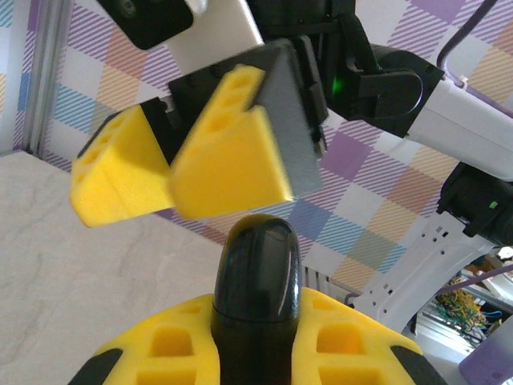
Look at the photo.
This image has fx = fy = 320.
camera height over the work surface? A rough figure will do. The camera is at 41 cm.
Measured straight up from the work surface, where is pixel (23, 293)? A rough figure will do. It's 0 cm up.
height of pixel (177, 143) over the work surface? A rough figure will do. It's 35 cm up.
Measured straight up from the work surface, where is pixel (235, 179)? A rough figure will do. Its height is 38 cm.
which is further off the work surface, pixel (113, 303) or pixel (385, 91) It's pixel (385, 91).
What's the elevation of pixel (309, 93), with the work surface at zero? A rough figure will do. Its height is 40 cm.
